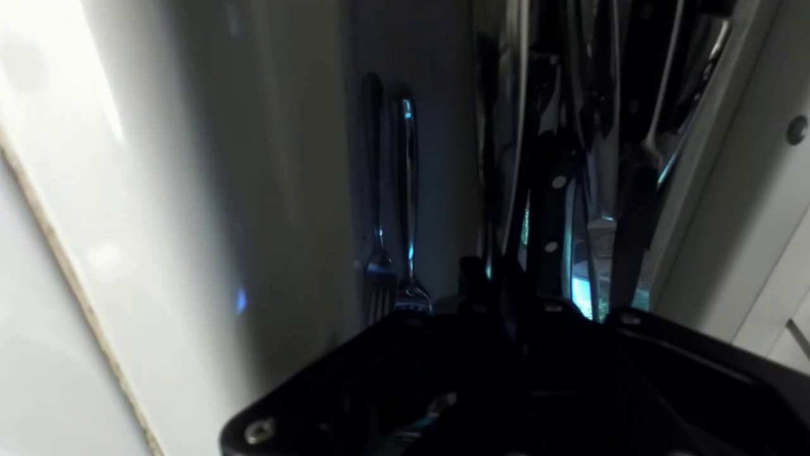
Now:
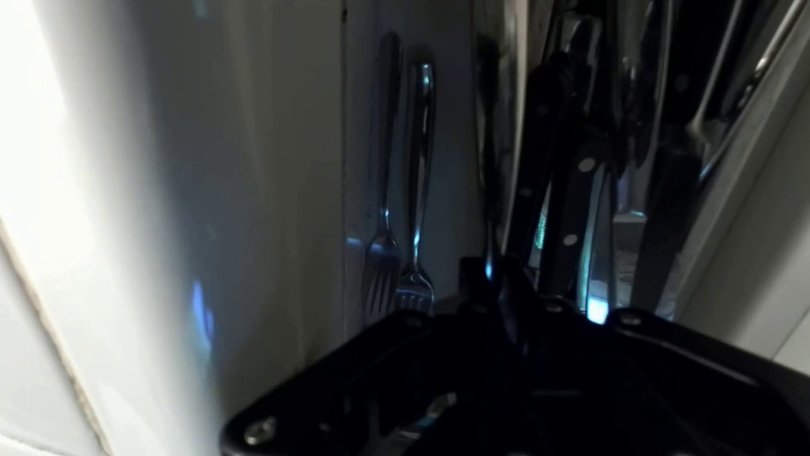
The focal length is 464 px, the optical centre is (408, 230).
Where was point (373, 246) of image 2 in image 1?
[370, 266]
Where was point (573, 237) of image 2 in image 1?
[553, 244]
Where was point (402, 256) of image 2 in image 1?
[398, 272]
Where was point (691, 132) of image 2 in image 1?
[646, 147]
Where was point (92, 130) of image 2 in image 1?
[184, 246]
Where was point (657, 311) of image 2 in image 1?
[634, 303]
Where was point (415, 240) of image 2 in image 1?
[409, 254]
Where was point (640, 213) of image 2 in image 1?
[610, 218]
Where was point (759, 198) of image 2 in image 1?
[713, 192]
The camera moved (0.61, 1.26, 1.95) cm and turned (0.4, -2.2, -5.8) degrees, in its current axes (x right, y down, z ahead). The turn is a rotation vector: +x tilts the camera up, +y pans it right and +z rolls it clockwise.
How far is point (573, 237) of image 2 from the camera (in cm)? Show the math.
Match in image 1: (553, 244)
Lens distortion: small
Without the rotation = (553, 244) rotated by (-0.4, 2.2, 5.8) degrees = (570, 263)
Shift in y = 263 - 237 = 26 px
Pixels from centre = 263 - 230 = 33 px
Depth = (focal length * move down - pixels from centre * move ahead) / shift = (464 * 1.26 - 33 * 1.95) / 26 = (584.64 - 64.35) / 26 = 520.29 / 26 = 20.0 cm
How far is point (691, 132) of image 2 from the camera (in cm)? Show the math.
Match in image 1: (646, 147)
Lens distortion: small
Without the rotation = (646, 147) rotated by (-0.4, 2.2, 5.8) degrees = (676, 174)
Shift in y = 174 - 132 = 42 px
Pixels from centre = 174 - 230 = -56 px
Depth = (focal length * move down - pixels from centre * move ahead) / shift = (464 * 1.26 - (-56) * 1.95) / 42 = (584.64 - (-109.2)) / 42 = 693.84 / 42 = 16.5 cm
